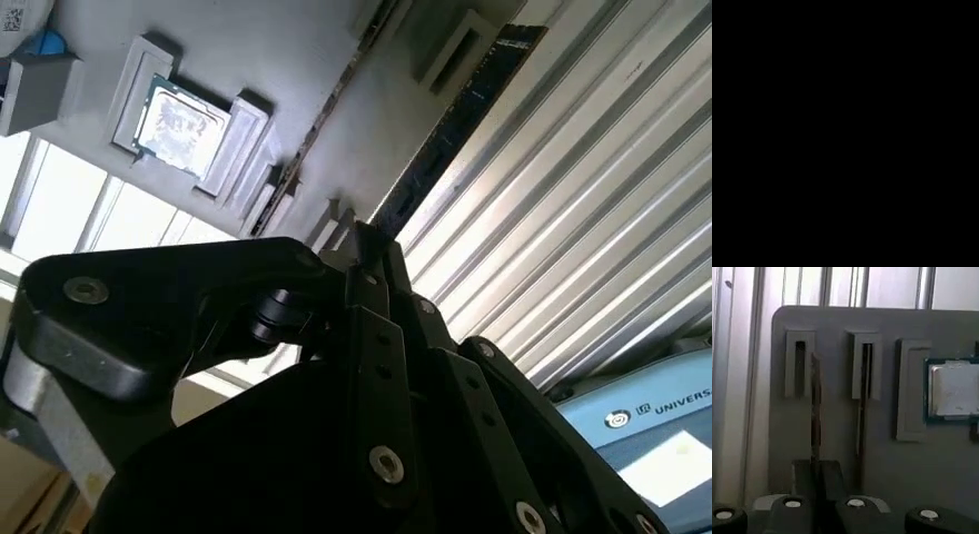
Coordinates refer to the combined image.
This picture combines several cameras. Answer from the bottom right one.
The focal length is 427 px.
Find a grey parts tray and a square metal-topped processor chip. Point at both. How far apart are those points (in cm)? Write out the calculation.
Grey parts tray: pixel (912, 470), depth ≈ 25.5 cm
Square metal-topped processor chip: pixel (958, 390), depth ≈ 23.8 cm
Difference across the image ≈ 5.4 cm
Depth difference = 25.5 - 23.8 = 1.7 cm
Straight-line distance = √(difference across the image² + depth difference²) = √(5.4² + 1.7²) = 5.7 cm
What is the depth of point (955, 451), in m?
0.253
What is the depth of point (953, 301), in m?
0.252
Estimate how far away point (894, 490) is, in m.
0.255
